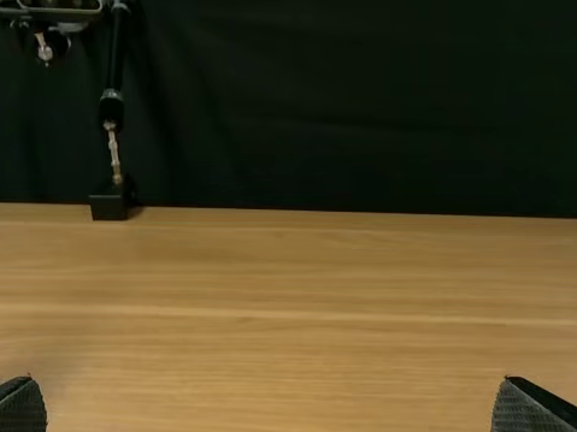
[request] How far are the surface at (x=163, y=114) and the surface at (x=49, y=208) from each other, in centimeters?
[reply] ~21.1 cm
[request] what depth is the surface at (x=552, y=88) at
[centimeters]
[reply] ~65.7 cm
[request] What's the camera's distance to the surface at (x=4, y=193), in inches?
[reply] ~27.8 in
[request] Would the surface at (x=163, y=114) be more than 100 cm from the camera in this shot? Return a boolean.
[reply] false
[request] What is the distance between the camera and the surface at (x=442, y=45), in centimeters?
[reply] ~64.5 cm
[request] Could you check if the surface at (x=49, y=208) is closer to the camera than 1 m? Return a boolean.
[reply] true
